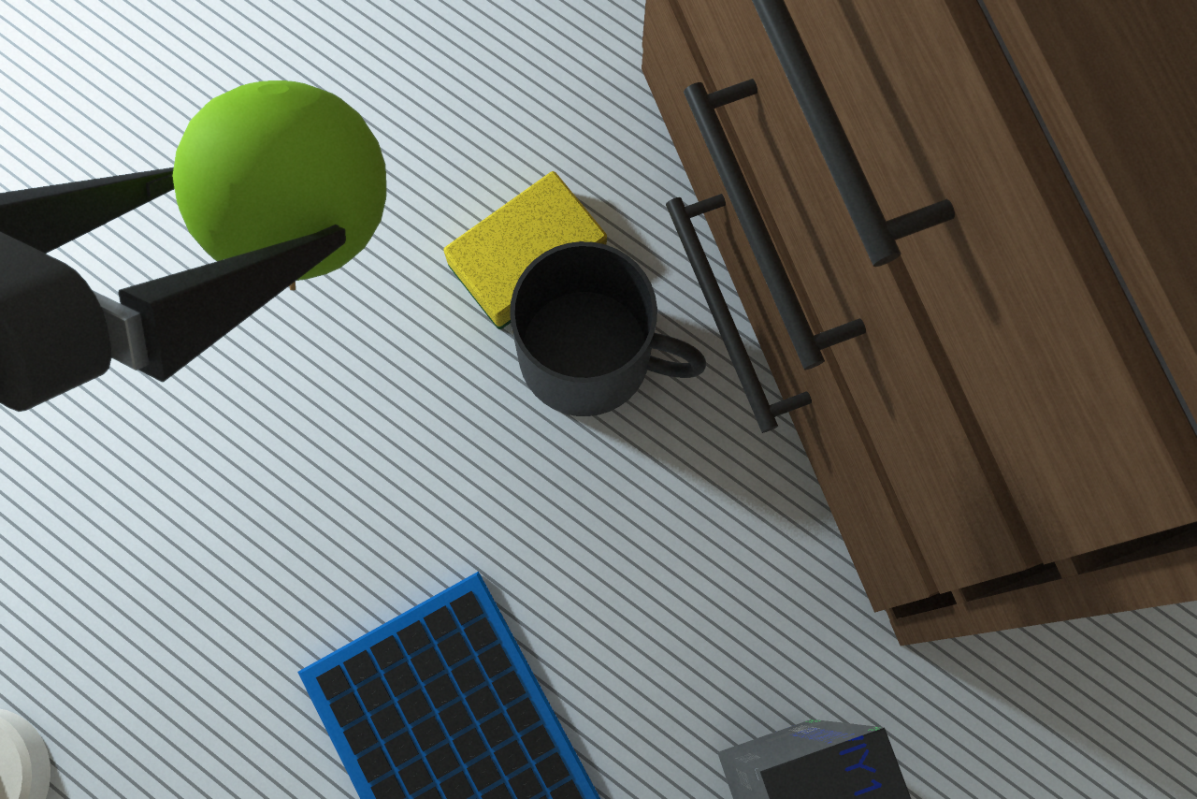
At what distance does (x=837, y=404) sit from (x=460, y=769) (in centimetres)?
32.5

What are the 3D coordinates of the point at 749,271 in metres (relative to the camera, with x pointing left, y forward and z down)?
(-0.096, 0.788, -0.081)

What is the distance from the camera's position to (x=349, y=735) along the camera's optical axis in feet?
2.54

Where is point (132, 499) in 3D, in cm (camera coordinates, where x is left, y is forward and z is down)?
(31.0, 82.4, 6.6)

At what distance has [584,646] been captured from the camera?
2.640ft

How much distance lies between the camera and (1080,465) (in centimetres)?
43.5

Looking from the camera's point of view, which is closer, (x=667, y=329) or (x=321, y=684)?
(x=321, y=684)

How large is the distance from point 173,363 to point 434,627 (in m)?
0.42

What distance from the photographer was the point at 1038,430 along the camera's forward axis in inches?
18.03

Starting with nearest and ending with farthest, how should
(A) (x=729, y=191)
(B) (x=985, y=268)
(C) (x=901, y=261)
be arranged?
(B) (x=985, y=268) < (C) (x=901, y=261) < (A) (x=729, y=191)

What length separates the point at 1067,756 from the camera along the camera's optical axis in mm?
791

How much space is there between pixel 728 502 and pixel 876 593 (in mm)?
115

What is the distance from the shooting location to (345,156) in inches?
18.37

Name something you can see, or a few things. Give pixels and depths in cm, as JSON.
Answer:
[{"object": "mug", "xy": [590, 329], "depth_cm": 85.0}]

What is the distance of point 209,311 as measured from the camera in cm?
41.0

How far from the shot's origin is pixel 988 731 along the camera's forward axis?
31.29 inches

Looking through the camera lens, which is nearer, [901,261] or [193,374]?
[901,261]

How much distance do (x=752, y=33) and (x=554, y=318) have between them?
290 mm
